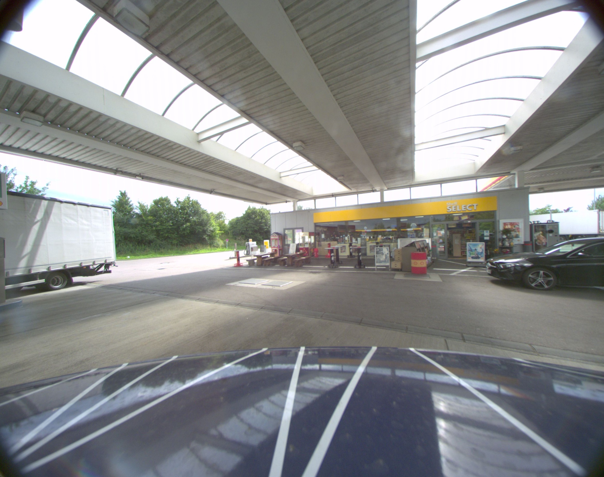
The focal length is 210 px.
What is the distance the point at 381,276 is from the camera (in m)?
9.39

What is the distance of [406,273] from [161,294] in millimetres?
9803

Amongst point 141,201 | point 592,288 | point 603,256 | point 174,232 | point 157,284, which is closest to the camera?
point 592,288

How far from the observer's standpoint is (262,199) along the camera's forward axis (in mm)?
17594

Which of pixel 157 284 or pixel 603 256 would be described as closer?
pixel 603 256

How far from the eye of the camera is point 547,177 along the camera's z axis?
1312cm

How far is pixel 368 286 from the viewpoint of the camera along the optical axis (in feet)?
24.7

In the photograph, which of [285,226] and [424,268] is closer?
[424,268]

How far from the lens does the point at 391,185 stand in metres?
13.9

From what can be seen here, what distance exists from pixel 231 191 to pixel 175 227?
20.2 m

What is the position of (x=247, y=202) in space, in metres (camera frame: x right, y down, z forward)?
(-4.66, -3.23, 17.62)

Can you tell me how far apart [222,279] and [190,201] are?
2783 centimetres

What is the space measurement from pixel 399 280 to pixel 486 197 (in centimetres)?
885

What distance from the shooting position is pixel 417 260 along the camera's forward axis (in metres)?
8.66

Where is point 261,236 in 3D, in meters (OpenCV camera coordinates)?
(-8.28, -0.87, 42.45)

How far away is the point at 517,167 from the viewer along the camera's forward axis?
1084 centimetres

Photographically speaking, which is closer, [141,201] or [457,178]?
[457,178]

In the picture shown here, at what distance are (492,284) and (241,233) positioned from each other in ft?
126

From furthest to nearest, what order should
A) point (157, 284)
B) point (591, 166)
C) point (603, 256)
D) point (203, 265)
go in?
point (203, 265)
point (591, 166)
point (157, 284)
point (603, 256)

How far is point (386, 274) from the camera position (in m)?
9.75

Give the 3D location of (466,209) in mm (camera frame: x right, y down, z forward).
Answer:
(9711, -1896, 12627)

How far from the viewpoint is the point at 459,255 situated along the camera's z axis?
14.6 m

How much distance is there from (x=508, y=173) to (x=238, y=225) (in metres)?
37.2
